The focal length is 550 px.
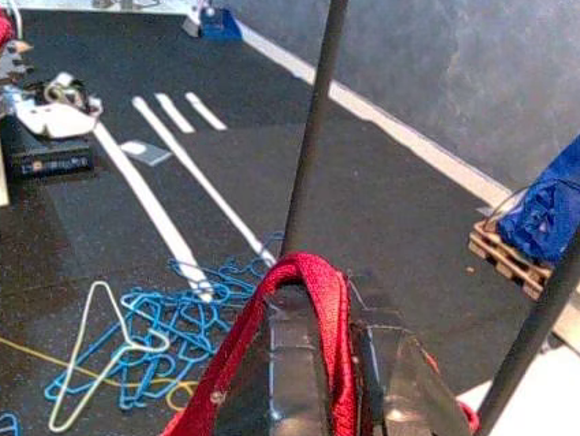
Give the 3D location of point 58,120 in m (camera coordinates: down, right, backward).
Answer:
(-0.277, -0.661, -1.532)

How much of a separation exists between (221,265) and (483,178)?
1069mm

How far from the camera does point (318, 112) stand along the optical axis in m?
0.58

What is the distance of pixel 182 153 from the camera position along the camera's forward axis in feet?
5.74

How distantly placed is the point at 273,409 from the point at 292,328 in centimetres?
1.3

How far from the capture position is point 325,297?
83 millimetres

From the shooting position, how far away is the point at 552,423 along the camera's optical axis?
117.9 cm

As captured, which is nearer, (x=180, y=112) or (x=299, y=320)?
(x=299, y=320)

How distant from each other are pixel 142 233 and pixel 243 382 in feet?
4.43

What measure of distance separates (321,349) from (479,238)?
163.6 centimetres

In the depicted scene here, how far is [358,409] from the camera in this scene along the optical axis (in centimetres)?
7.2

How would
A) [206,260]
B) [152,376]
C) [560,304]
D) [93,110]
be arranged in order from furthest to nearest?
[93,110] > [206,260] > [152,376] > [560,304]

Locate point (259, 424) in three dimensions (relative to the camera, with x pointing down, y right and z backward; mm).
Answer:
(24, -4, -64)

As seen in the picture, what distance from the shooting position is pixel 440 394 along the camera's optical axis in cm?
7.1

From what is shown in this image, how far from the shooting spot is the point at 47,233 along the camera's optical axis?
1293mm

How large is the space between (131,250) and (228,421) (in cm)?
129.1

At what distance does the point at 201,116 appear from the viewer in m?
2.01

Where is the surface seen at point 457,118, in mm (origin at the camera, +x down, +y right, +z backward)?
(-357, 599, -1990)

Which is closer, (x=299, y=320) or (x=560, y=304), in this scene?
(x=299, y=320)

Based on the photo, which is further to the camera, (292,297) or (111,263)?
(111,263)

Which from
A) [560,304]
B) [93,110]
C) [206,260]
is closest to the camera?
[560,304]

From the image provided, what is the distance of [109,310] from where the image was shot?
1.13 meters

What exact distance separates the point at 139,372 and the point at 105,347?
0.295 feet
